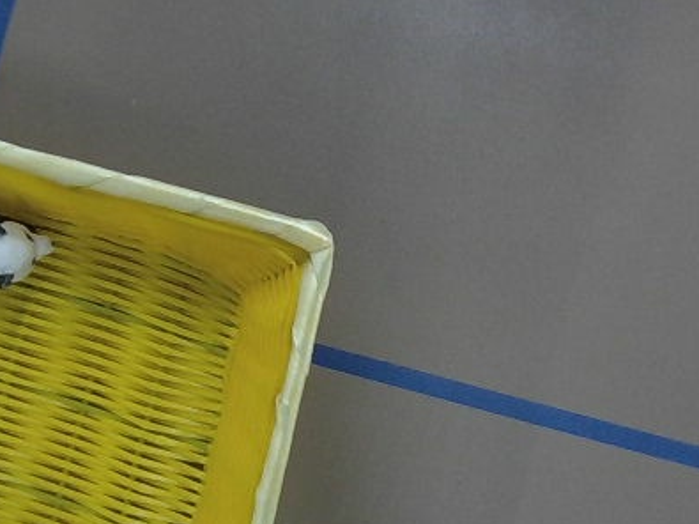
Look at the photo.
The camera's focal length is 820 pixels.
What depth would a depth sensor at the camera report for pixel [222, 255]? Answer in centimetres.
34.0 cm.
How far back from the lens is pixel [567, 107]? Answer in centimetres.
38.0 cm.
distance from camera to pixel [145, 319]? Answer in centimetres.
37.3 cm.
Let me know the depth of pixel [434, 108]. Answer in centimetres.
38.3 cm.
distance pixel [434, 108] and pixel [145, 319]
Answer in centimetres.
16.4 cm.
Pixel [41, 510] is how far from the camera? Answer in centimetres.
37.4 cm.
